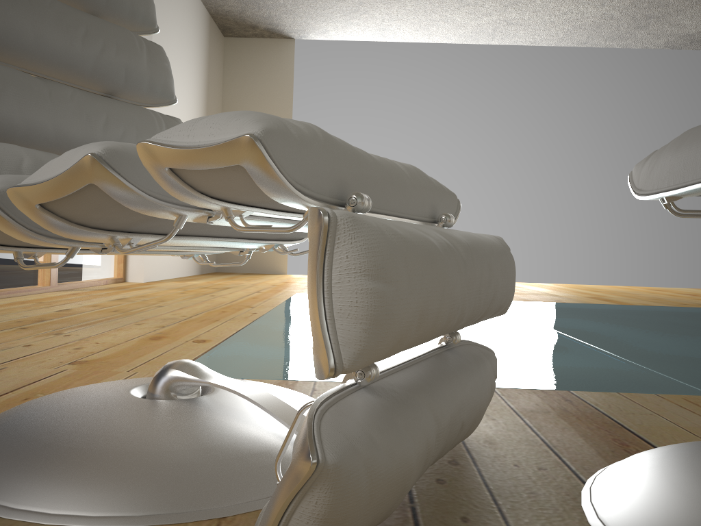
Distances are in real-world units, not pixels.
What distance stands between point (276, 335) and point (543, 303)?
2.11 metres

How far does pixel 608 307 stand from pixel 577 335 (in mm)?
1401

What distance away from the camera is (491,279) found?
2.33ft

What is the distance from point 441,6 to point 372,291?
17.8 ft

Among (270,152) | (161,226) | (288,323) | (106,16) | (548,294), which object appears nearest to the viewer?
(270,152)

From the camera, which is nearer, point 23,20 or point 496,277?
point 496,277

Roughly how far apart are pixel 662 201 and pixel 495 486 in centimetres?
41

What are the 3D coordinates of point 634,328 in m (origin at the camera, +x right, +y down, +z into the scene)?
(1.12, 0.33, 2.39)

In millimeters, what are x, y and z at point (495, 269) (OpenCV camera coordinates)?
(174, 30, 728)

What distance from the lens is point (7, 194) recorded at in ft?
1.90

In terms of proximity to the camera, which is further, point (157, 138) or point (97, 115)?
point (97, 115)

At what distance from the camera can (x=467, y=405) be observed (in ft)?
2.39

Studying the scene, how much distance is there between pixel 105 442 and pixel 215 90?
5728mm

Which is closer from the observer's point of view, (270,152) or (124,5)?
(270,152)

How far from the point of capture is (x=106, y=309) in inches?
96.6

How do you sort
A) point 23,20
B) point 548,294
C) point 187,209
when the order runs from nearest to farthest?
point 187,209
point 23,20
point 548,294

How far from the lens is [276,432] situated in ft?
2.43

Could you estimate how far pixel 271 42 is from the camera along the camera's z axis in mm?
6314

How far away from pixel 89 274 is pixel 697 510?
3670 mm

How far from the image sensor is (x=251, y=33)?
6.20 meters

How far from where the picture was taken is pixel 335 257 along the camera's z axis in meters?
0.43

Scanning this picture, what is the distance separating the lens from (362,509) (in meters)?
0.48

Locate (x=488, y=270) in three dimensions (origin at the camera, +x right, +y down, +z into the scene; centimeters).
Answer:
(16, 3, 71)
